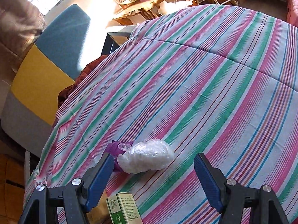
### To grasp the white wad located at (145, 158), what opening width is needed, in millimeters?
About 38 mm

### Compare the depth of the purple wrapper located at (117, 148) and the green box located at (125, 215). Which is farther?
The purple wrapper

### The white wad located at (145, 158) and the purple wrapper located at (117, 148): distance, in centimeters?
About 5.8 cm

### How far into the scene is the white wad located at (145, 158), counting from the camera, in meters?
About 0.161 m

